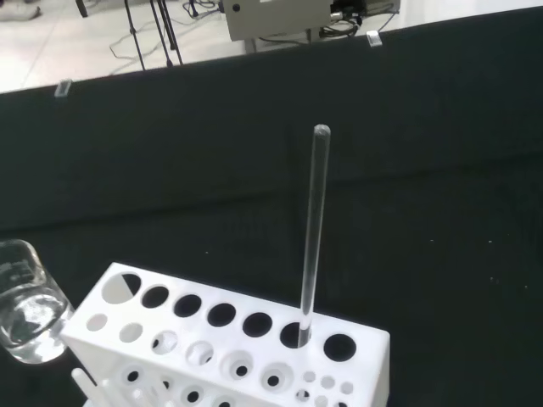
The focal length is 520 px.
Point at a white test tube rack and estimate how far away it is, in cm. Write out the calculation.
Location: (255, 356)
Endpoints: (62, 334), (389, 334)
Apparent size = 389 - 62 = 327 px
Real size: about 23.4 cm
Distance = focal length * real size / apparent size = 520 * 23.4 / 327 = 37.2 cm
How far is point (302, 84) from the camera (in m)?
0.749
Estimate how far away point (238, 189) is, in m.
0.603
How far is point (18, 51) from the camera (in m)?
2.704
